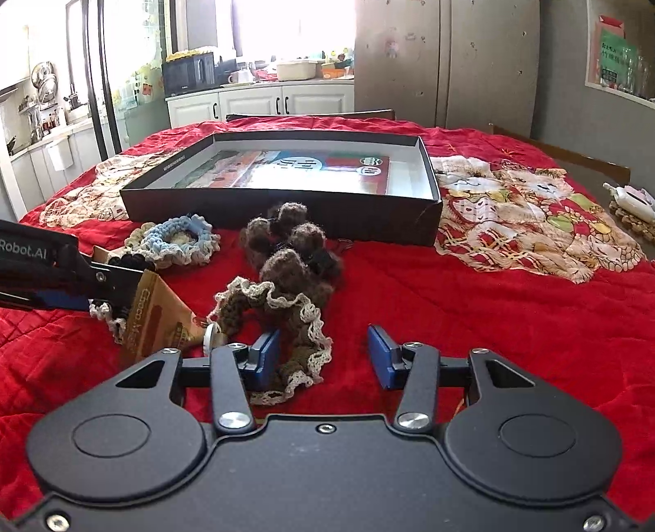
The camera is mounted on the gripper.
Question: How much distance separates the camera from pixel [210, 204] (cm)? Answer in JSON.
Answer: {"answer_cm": 25.7}

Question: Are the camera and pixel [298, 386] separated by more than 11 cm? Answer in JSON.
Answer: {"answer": true}

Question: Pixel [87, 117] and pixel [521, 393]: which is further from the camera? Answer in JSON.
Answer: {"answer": "pixel [87, 117]"}

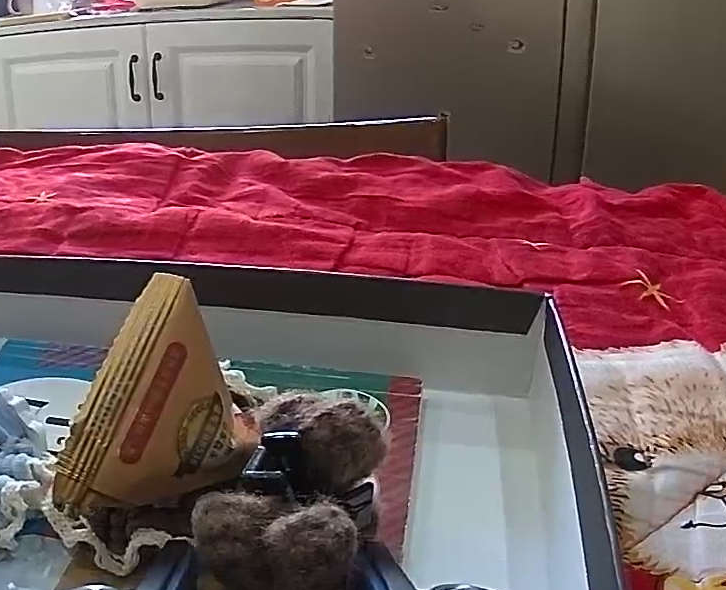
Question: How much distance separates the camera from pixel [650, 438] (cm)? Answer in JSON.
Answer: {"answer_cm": 23.5}

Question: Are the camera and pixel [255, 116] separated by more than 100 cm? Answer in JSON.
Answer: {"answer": true}

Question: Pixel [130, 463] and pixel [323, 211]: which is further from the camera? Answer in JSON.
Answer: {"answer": "pixel [323, 211]"}

